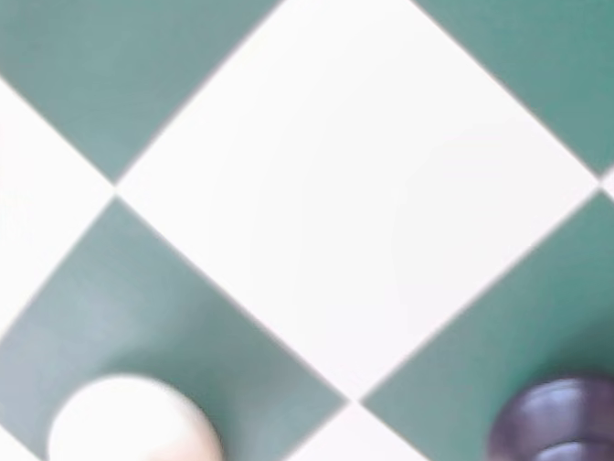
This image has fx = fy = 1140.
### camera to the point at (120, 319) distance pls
12.6 centimetres

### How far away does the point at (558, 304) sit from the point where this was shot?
11.7 centimetres

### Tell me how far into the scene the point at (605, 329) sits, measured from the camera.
11.7 centimetres

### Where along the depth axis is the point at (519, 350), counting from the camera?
11.9 centimetres

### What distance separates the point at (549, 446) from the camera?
10.7 centimetres

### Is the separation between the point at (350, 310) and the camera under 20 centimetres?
Yes

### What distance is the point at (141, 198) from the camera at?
12.1 centimetres

